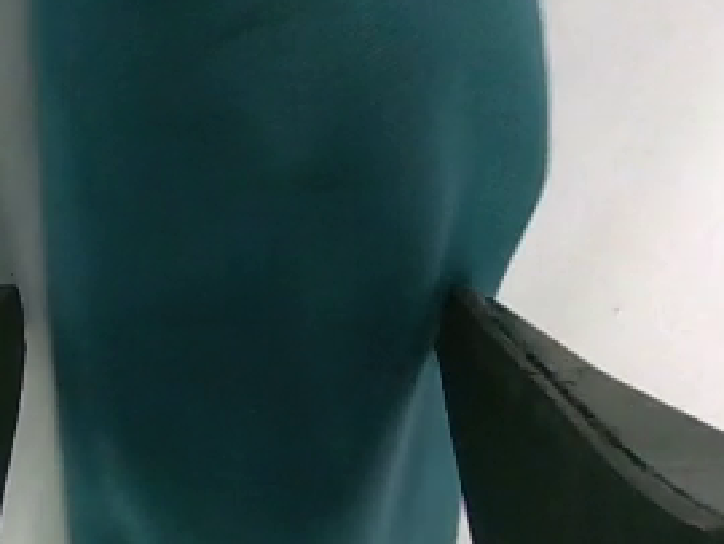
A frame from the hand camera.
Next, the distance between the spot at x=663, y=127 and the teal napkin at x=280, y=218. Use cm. around 9.5 centimeters
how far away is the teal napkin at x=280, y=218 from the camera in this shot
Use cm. around 13.3 centimeters
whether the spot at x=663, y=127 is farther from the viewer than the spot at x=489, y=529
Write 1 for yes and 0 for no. 1
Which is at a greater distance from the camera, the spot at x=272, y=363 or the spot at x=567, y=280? the spot at x=567, y=280
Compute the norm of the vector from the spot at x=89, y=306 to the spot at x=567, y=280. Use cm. around 9.6 centimeters
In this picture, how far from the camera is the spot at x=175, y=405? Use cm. around 13.9 centimeters
